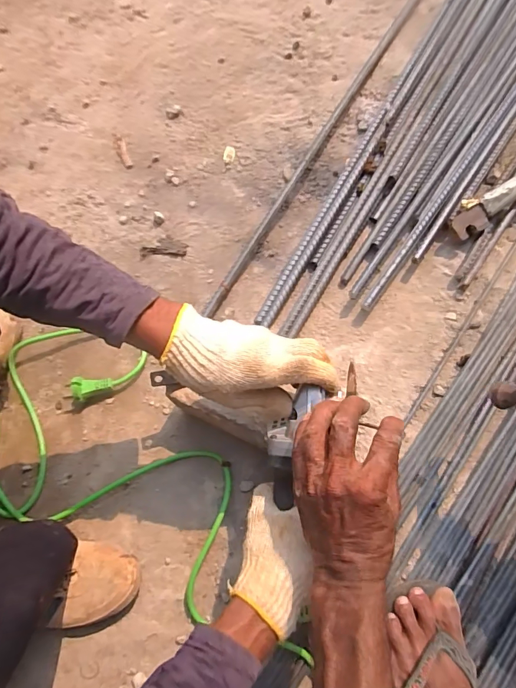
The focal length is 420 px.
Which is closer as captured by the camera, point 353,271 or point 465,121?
point 353,271

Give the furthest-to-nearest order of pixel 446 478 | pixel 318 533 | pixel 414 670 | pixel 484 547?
pixel 446 478
pixel 484 547
pixel 414 670
pixel 318 533

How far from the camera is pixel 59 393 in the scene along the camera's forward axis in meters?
0.62

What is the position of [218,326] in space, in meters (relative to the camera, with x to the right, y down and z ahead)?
(-0.035, -0.013, 0.401)

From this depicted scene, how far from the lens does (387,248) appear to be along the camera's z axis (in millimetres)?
641

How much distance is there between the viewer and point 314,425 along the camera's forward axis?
13.05 inches

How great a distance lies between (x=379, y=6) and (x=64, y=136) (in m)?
0.60

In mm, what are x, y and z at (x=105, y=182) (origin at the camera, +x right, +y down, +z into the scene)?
(-240, -248, 737)

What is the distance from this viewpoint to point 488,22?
31.54 inches

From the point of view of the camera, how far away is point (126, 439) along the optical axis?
0.56m

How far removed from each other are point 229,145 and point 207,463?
511 mm

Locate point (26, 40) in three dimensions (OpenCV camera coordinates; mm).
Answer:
(-410, -531, 879)

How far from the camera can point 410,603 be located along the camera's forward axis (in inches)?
16.42

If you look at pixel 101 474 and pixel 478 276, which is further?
pixel 478 276

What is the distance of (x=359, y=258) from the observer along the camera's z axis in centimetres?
64.5

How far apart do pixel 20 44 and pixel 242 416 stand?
83.5cm

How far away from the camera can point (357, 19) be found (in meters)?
0.82

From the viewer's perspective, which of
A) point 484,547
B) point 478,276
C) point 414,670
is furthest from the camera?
point 478,276

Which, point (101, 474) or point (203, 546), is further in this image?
point (101, 474)

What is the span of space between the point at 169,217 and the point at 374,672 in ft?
2.12

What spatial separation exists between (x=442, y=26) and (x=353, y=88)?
211mm

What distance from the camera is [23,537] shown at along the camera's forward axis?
0.44m

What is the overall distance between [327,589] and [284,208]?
56.4 cm
